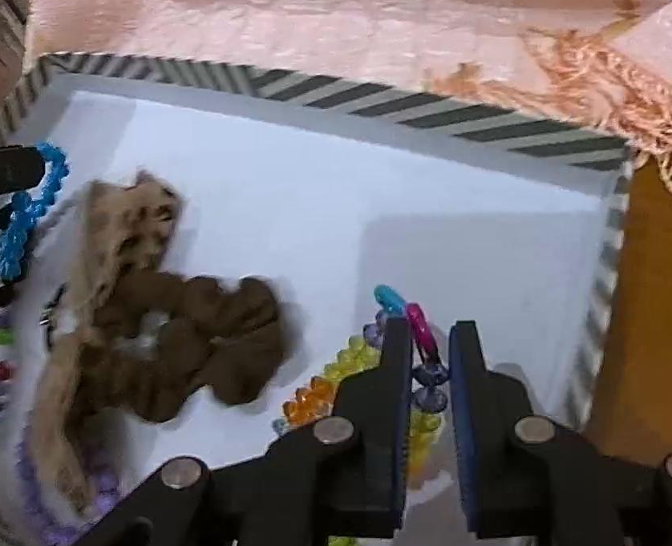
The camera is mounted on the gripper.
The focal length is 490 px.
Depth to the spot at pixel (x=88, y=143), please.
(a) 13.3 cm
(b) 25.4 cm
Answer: b
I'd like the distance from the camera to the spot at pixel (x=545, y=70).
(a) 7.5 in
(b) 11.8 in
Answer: a
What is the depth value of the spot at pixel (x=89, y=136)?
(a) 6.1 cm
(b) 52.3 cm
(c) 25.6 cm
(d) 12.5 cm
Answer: c
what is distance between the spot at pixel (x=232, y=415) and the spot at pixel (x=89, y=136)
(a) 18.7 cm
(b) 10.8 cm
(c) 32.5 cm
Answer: a
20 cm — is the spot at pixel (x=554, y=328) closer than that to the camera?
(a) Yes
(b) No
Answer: a
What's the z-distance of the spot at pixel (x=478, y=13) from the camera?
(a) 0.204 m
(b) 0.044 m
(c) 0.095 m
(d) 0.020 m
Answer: a
